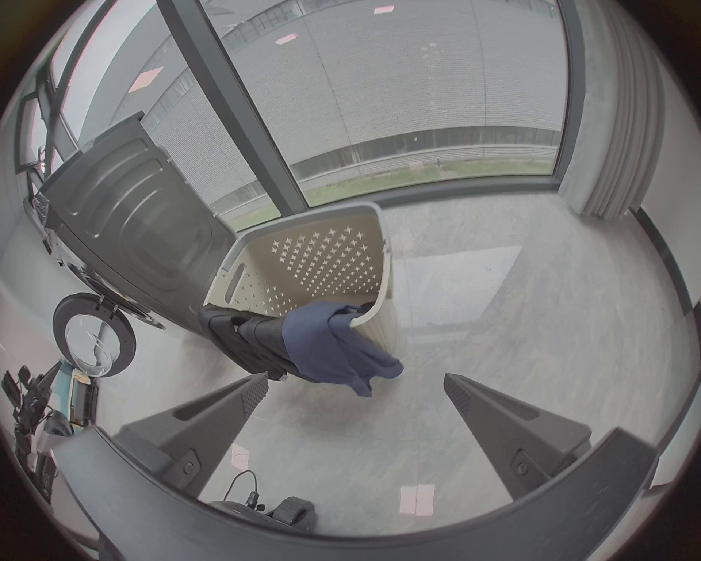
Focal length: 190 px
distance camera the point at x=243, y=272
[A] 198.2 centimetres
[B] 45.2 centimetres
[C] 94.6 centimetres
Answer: [B]
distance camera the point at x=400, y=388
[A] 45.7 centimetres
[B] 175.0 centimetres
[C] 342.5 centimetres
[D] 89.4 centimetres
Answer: [A]
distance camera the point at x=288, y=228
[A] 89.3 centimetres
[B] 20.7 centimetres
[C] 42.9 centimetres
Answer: [C]
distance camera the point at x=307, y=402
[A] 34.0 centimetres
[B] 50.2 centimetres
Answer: [B]
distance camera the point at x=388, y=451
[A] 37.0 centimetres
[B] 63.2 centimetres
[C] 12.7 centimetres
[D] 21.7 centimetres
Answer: [A]
